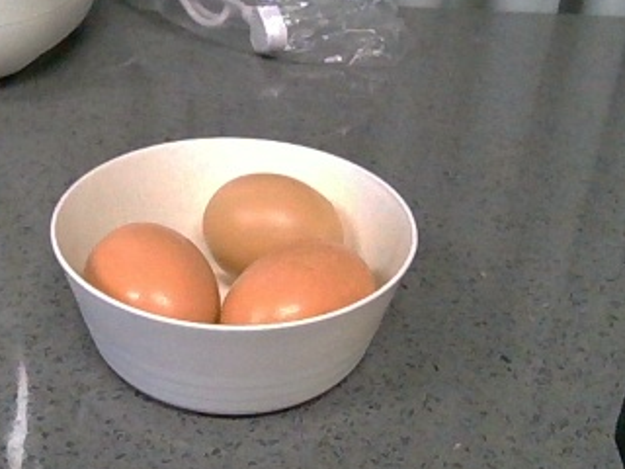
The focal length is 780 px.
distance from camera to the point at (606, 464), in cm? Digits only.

24.0

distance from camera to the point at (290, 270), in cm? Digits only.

23.5

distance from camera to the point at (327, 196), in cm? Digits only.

29.3

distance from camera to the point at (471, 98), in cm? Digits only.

49.1

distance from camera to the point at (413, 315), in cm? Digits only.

29.3

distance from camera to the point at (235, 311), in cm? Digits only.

23.1

